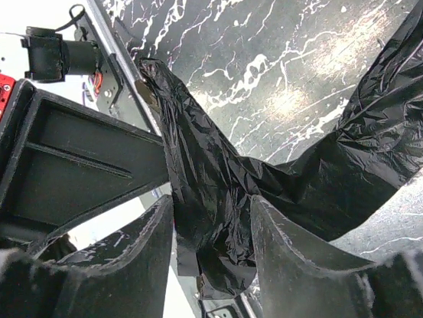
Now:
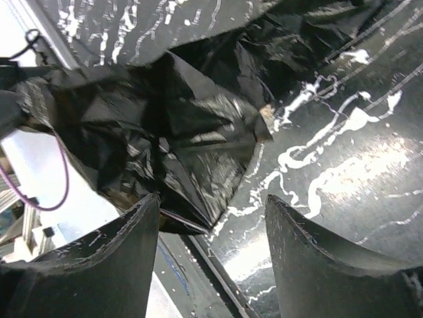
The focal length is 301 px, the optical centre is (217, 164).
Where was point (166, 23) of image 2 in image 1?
[214, 20]
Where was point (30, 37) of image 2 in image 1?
[75, 13]
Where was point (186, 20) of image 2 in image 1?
[235, 20]
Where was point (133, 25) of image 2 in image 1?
[180, 16]
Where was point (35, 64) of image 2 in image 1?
[74, 38]
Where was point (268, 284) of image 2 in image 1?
hidden
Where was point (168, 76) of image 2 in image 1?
moved
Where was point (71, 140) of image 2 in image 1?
moved
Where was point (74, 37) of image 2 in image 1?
[117, 18]
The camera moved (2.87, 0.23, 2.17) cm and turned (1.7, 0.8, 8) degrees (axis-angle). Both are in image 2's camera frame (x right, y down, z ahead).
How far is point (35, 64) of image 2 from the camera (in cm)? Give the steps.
Same point in image 1: (74, 38)
Lens distortion: small
Without the rotation = (74, 38) rotated by (-1.7, -0.8, -8) degrees = (55, 69)
Disparity in x = 55 - 35 = 20 px
Pixels from centre = 55 - 217 = -162 px
Depth = (focal length * move right - pixels from centre * move ahead) / disparity = (301 * 2.87 - (-162) * 2.17) / 20 = (863.87 - (-351.54)) / 20 = 1215.41 / 20 = 60.8 cm
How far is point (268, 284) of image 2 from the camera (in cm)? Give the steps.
Same point in image 1: hidden, so can't triangulate
Estimated depth ~ 35.4 cm
